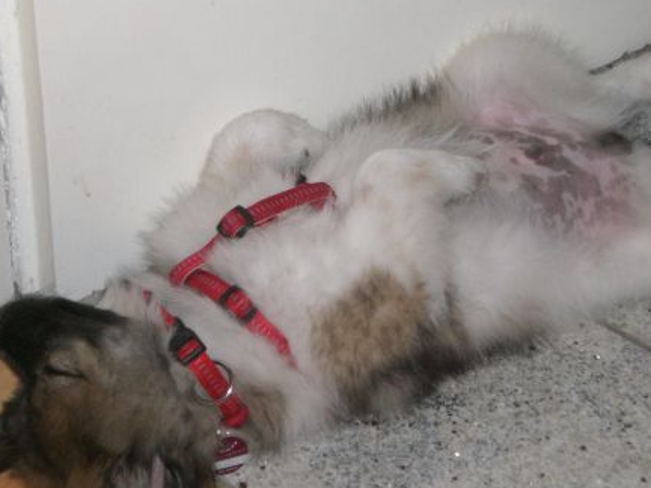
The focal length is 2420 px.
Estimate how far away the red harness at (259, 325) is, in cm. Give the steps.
Opposite edges: (300, 178), (224, 474)
Actual span ≈ 21.0 cm
Span in pixels = √((300 − 224)² + (474 − 178)²) = 306 px
Distance from the camera = focal length × actual span / span in pixels = 2420 × 21.0 / 306 = 166.1 cm
